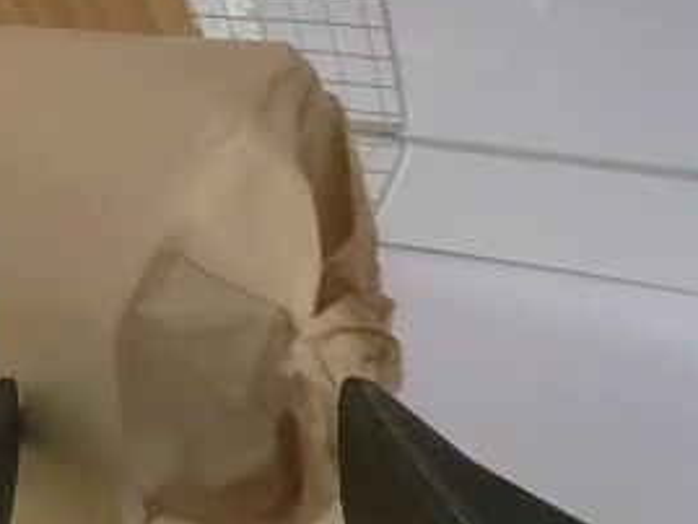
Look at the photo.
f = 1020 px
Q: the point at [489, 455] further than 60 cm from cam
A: No
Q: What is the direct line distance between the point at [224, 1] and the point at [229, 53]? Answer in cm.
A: 23.8 cm
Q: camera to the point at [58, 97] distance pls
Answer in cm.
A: 16.2 cm
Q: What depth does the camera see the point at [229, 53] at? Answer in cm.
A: 16.4 cm
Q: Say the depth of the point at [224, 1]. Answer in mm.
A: 392 mm
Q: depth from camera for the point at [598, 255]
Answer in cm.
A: 51.2 cm
